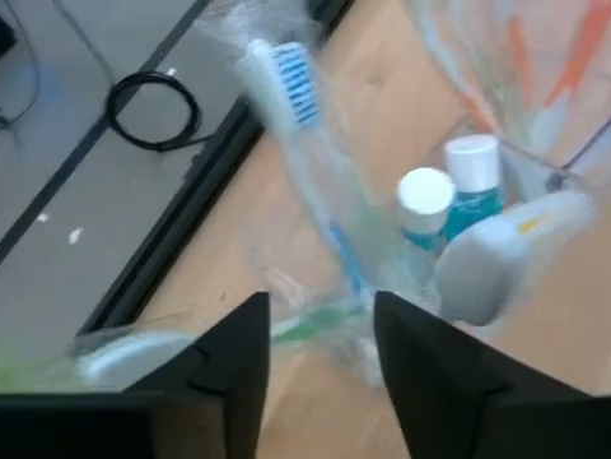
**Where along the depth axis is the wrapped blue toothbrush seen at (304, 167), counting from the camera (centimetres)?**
14.3

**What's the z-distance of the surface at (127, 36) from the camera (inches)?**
67.8

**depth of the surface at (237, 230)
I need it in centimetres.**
28.4

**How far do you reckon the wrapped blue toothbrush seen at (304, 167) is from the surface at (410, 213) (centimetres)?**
5.1

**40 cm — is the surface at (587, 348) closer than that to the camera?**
Yes.

